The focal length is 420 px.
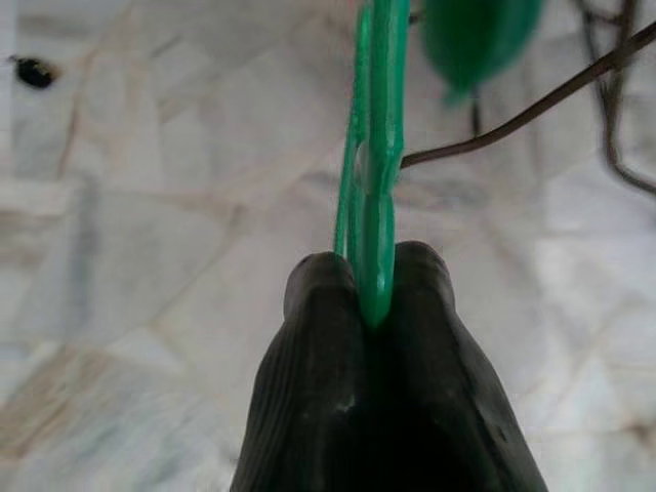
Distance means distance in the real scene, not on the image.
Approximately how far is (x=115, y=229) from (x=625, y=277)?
982 millimetres

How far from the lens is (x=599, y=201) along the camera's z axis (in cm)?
83.6

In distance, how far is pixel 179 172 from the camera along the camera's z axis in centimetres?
83.6

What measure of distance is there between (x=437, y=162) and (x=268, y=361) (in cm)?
84.9

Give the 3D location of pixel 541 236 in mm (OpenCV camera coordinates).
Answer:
(407, -18, 804)

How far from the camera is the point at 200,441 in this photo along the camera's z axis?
640mm

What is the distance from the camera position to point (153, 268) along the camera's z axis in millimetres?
773

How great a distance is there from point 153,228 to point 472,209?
624 mm

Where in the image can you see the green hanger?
[371,204]

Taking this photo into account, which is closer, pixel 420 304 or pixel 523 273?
pixel 420 304

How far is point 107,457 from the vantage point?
0.630 meters

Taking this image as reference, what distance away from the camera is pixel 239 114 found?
0.894 m

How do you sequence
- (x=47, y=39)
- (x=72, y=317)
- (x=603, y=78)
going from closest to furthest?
(x=603, y=78), (x=72, y=317), (x=47, y=39)

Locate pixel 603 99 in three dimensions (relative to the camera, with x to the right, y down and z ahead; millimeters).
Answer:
(391, -211, 595)

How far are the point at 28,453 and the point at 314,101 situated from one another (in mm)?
816

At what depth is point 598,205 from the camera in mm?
833

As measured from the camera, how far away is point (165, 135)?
0.868 meters

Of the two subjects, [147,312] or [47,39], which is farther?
[47,39]
